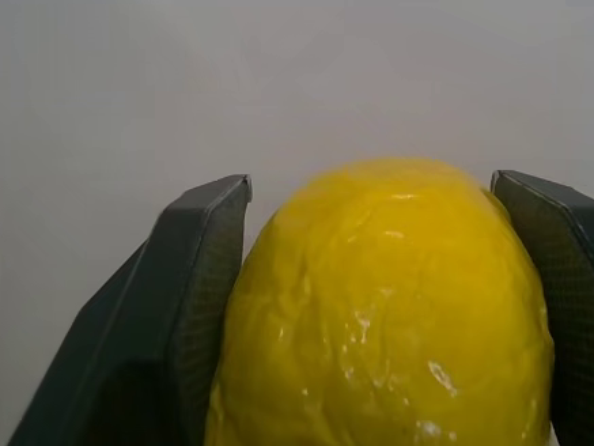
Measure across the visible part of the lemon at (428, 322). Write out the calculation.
Physical size ~ 4.1 cm
Opposite edges: (226, 322), (545, 322)
Apparent size = 545 - 226 = 319 px
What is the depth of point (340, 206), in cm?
7.2
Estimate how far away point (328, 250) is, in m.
0.067
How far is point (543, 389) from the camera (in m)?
0.066
